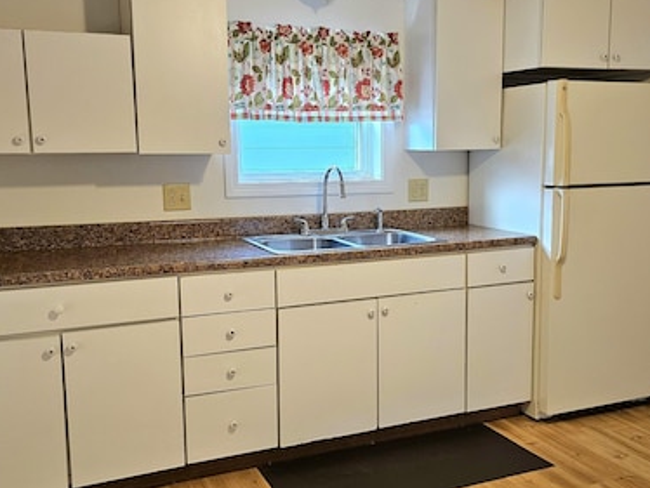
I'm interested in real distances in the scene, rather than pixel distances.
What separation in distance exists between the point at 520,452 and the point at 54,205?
2.21 meters

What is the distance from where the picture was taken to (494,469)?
2950mm

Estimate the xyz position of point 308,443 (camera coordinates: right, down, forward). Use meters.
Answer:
(-0.07, 0.84, 3.08)

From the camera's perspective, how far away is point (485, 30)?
3.47 m

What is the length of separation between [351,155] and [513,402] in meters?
1.43

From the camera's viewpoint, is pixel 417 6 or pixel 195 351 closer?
pixel 195 351

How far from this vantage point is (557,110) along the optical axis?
10.4 feet

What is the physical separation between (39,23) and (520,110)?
2.09 metres

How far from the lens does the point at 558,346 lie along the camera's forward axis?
336 centimetres

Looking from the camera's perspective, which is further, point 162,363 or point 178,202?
point 178,202

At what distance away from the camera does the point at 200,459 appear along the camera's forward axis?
2.88 m

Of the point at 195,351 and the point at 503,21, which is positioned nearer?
the point at 195,351

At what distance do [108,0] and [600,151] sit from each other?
219 centimetres

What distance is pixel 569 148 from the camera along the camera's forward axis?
3.18 metres

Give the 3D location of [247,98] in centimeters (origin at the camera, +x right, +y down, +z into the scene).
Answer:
(-34, -65, 334)

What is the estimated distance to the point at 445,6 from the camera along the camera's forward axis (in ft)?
11.1

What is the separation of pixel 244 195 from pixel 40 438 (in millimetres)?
1340

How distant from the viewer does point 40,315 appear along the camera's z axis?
2.57 metres

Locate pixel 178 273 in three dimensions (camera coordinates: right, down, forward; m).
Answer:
(-0.53, 0.11, 2.74)

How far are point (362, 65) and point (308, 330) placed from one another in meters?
1.35

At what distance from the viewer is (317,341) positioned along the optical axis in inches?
118
